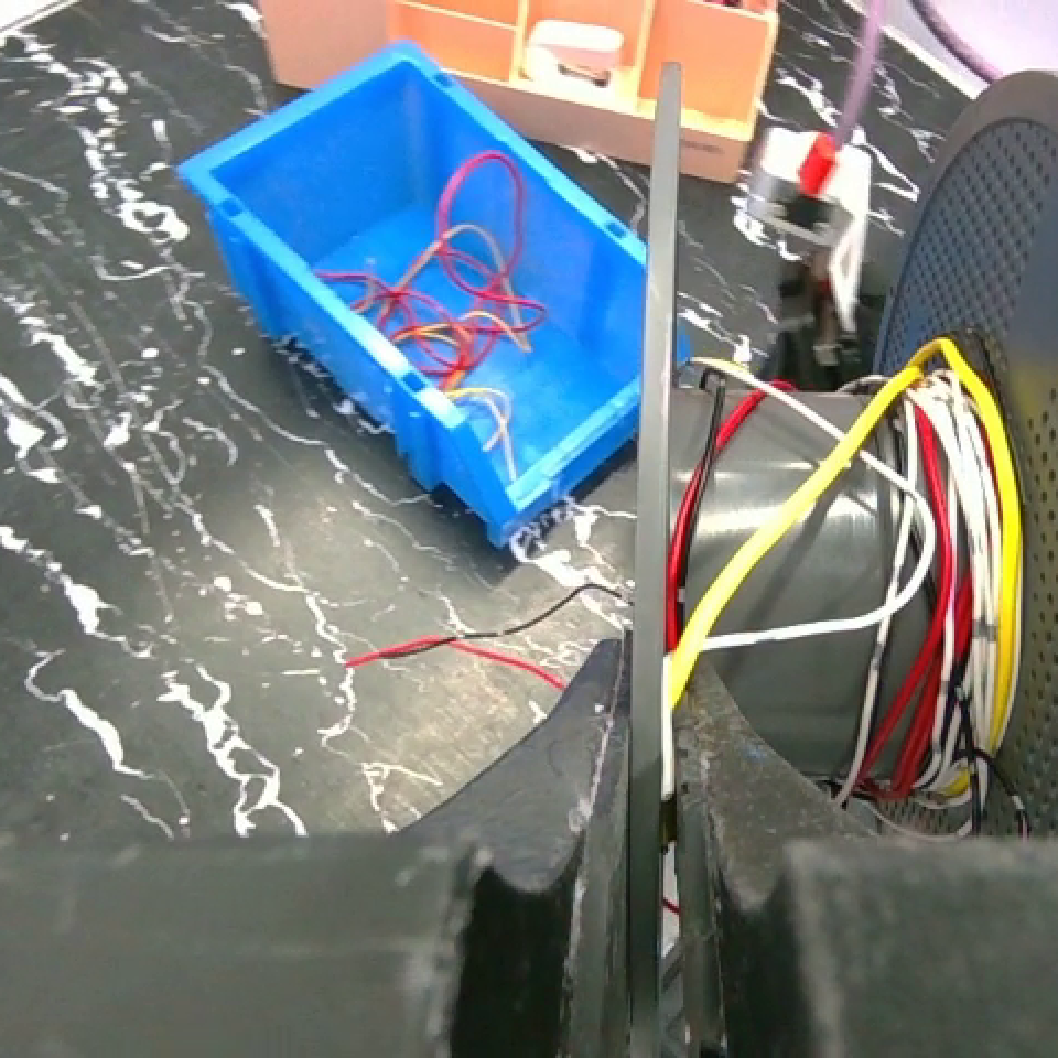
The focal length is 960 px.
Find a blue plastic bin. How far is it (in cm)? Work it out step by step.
Pixel: (318, 186)
Edge pixels: (277, 112), (618, 448)
Apparent size = √((618 - 277)² + (448 - 112)²) = 479 px
Physical size ≈ 25.3 cm
Depth = focal length × physical size / apparent size = 960 × 25.3 / 479 = 50.7 cm
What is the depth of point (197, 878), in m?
0.033
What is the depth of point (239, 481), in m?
0.536
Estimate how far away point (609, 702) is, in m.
0.111
